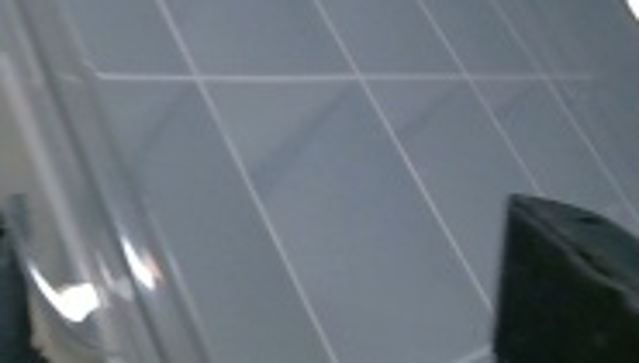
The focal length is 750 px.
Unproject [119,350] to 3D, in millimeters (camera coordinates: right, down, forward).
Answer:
(-25, 21, 91)

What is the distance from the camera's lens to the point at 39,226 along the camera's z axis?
8.8 centimetres

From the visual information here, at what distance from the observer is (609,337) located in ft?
0.26

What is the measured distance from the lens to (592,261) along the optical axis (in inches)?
3.29

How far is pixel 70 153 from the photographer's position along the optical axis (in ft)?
0.33

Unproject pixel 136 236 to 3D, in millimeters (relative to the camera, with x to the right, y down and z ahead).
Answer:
(-25, 7, 98)

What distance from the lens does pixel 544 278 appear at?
0.296 ft

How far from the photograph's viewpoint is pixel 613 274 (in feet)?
0.26

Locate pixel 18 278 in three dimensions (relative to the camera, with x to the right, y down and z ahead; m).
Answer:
(-0.035, 0.011, 0.083)

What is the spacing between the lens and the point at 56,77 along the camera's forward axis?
104 mm

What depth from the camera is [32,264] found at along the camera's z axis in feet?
0.27

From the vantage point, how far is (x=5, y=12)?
106mm
